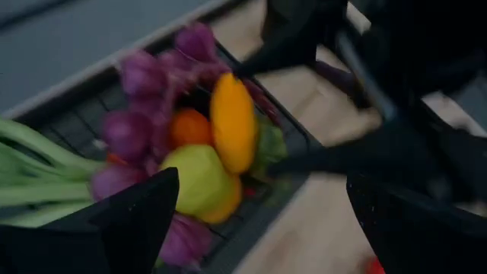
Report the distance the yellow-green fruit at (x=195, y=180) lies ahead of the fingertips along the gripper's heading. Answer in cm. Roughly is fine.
Looking down the gripper's axis, the fingertips are behind the yellow-green fruit at (x=195, y=180) by 12 cm.

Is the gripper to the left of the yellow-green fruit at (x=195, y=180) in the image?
nope

